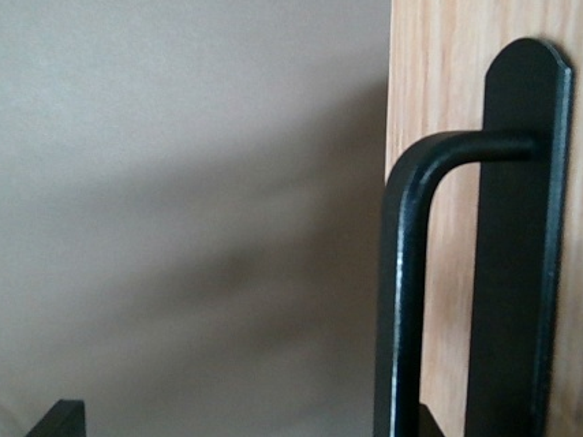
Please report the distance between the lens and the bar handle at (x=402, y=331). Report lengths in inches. about 4.7in
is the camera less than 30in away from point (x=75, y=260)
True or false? true
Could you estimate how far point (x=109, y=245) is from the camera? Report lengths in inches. about 13.8in
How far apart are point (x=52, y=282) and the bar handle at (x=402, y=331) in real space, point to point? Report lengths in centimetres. about 29.1cm
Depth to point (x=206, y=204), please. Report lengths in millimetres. about 361mm
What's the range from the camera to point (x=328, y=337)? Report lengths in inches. about 15.7in
